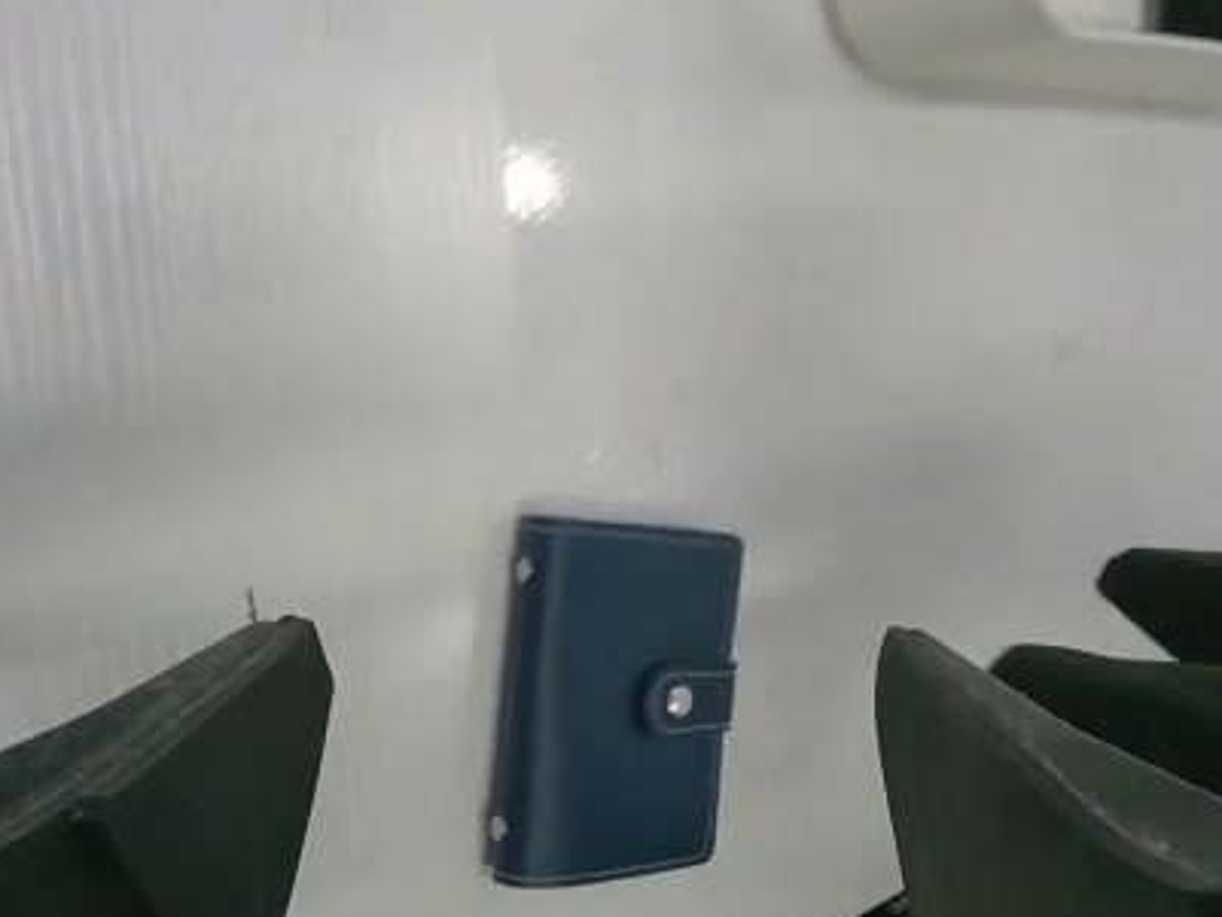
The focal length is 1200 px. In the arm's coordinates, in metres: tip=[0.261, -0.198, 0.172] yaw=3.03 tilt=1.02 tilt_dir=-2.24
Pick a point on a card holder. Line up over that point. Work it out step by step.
Card holder: pixel (614, 714)
Spot straight below the gripper: (163, 534)
Offset right in the picture ≈ 0.121 m
Offset up in the picture ≈ -0.058 m
Picture right, in the arm's axes = (cos(yaw), sin(yaw)) = (cos(3.03), sin(3.03)) = (-0.994, 0.111)
Picture up, in the arm's axes = (-sin(yaw), cos(yaw)) = (-0.111, -0.994)
Move = offset right × picture right + offset up × picture up = 0.121 × (-0.994, 0.111) + (-0.058) × (-0.111, -0.994) = (-0.114, 0.071) m
Goal = tip + move = (0.261, -0.198) + (-0.114, 0.071) = (0.147, -0.127) m
Length of the move = √((-0.114)² + 0.071²) = 0.134 m
Lined up already (within 0.02 m)? 0.134 ≥ 0.02, so no
